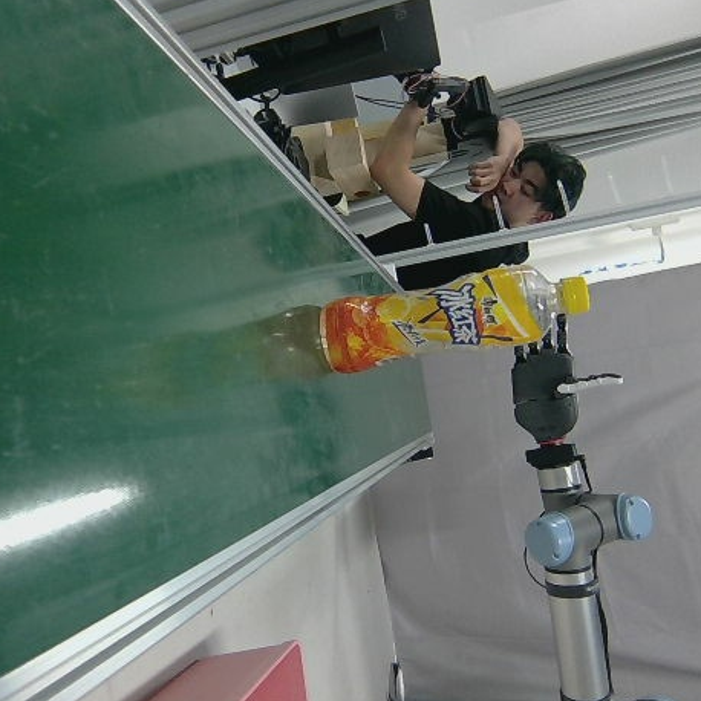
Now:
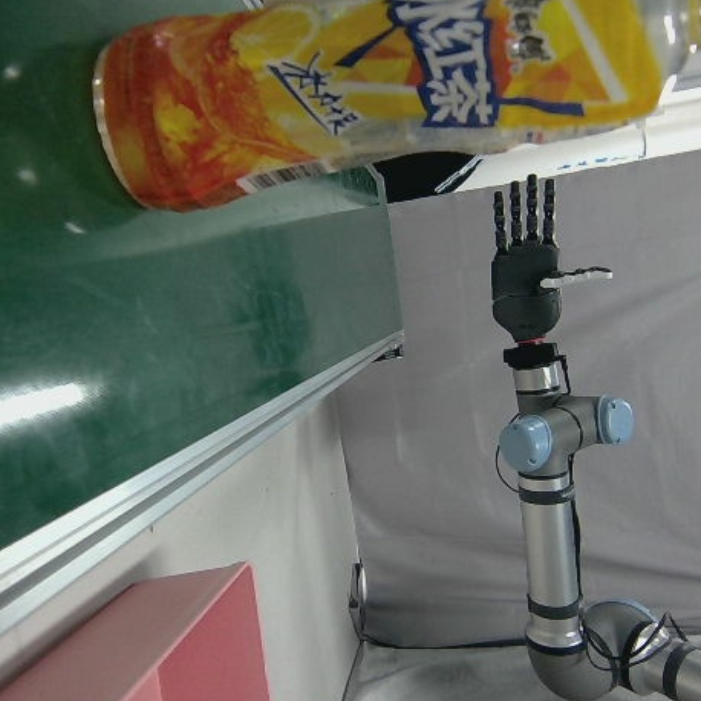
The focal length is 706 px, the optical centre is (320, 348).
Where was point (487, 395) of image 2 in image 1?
[516, 494]
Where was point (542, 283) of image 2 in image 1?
[559, 389]
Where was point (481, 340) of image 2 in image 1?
[507, 441]
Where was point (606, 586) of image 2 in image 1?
[641, 687]
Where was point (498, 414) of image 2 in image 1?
[525, 511]
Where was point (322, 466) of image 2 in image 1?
[359, 563]
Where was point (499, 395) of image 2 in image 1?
[526, 494]
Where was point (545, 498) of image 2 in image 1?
[570, 591]
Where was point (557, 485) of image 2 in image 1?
[581, 580]
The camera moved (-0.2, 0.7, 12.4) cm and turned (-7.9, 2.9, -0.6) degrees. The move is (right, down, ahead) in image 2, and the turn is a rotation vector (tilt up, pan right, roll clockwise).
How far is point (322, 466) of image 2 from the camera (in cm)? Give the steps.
Same point in image 1: (359, 563)
Lens distortion: small
With the camera's turn undone = (359, 563) rotated by (7.9, -2.9, 0.6) degrees = (321, 460)
Disparity in y = 460 - 466 = -6 px, too small to triangulate
Estimated depth ~ 138.7 cm
